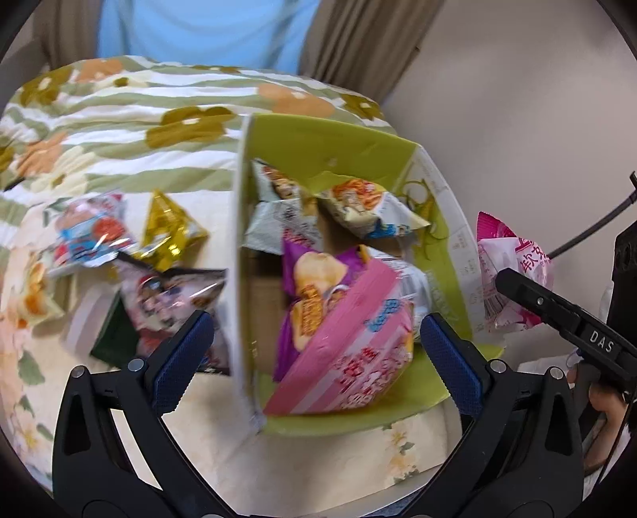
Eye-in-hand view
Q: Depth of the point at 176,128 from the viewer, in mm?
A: The point at 176,128 is at a depth of 587 millimeters.
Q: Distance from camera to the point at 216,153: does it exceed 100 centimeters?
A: no
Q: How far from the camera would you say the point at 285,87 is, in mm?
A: In this image, the depth of the point at 285,87 is roughly 818 millimeters.
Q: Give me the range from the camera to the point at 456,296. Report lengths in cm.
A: The camera is separated from the point at 456,296 by 25.1 centimeters.
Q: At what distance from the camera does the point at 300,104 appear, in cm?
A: From where the picture was taken, the point at 300,104 is about 79.8 centimeters away.
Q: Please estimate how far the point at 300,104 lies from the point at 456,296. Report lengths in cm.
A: The distance separating the point at 300,104 and the point at 456,296 is roughly 82.6 centimeters.
